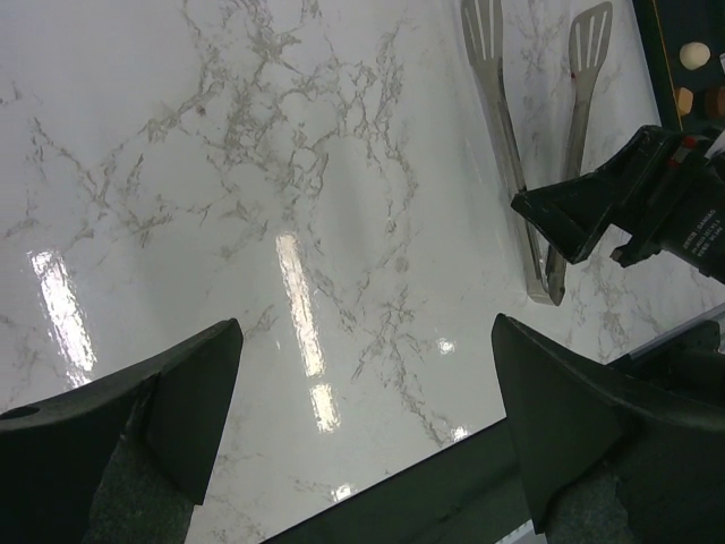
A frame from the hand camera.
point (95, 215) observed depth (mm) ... 253
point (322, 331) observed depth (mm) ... 324
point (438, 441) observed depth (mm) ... 382
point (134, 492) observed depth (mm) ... 83
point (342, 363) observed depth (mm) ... 334
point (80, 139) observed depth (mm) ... 247
